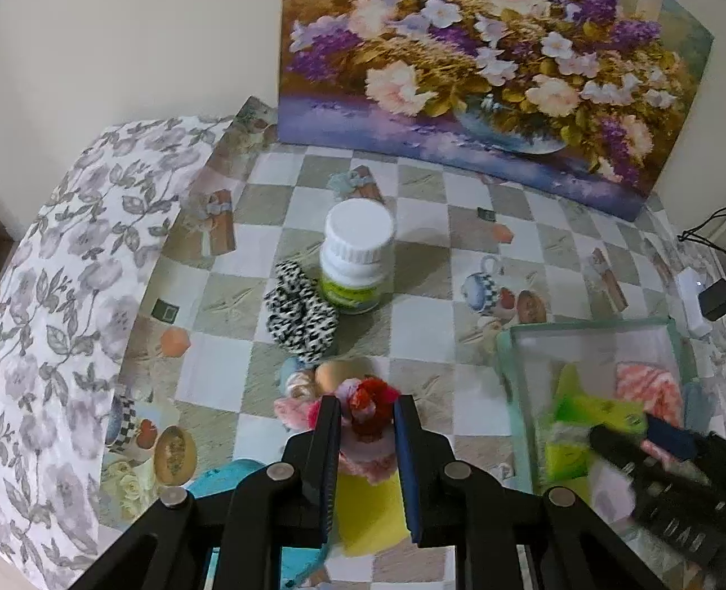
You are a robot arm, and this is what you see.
Tell me how far into the scene the spot at [526, 483] sits, measured from the camera. In cm, please. Reply in plain English.
Answer:
Approximately 23.2 cm.
Depth-wise, how much farther is the spot at [288, 142] than the spot at [188, 459] in cm? Reply in plain English.
Answer:
About 20.0 cm further away.
Can you measure the spot at [378, 580] to the spot at [526, 483] in cm? Reply in plain English.
Answer:
My estimate is 14.6 cm.
What's the distance from my viewpoint to the spot at [378, 580] in cm? Reply in plain English.
Answer:
It's about 20.6 cm away.
